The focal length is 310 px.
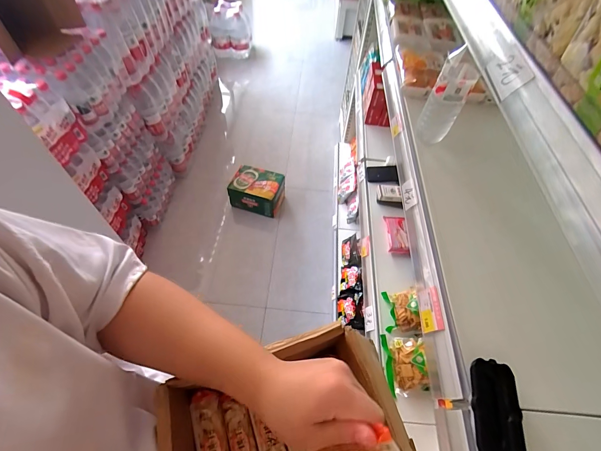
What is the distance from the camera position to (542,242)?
0.57 m

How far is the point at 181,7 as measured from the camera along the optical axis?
167.5 centimetres

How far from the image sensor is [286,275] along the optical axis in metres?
1.68

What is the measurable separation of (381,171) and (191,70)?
1.48 meters

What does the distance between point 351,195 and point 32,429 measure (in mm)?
1514

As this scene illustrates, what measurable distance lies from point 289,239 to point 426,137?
1295mm

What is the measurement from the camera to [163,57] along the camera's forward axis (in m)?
1.53

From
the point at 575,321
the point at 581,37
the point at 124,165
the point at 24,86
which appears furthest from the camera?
the point at 124,165

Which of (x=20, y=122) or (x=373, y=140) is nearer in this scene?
(x=20, y=122)

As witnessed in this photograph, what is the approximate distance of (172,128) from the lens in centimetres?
170.1

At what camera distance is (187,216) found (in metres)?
1.83

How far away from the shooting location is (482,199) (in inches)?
24.54

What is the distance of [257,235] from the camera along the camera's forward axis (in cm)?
196.1

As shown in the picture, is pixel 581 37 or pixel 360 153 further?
pixel 360 153

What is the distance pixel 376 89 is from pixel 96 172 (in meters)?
1.15

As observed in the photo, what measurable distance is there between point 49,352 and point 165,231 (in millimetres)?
1676

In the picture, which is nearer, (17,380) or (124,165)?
(17,380)

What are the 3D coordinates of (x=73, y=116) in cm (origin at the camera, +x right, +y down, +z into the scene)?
(-77.8, -37.2, 105.0)

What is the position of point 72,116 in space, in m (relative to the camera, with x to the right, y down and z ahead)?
(-0.780, -0.372, 1.046)

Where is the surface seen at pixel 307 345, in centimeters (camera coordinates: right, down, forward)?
(0.9, 15.0, 38.1)

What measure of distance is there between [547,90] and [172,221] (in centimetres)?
182.4

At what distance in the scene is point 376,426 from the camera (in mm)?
253

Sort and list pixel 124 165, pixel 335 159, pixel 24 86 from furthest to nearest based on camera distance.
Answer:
pixel 335 159 > pixel 124 165 > pixel 24 86
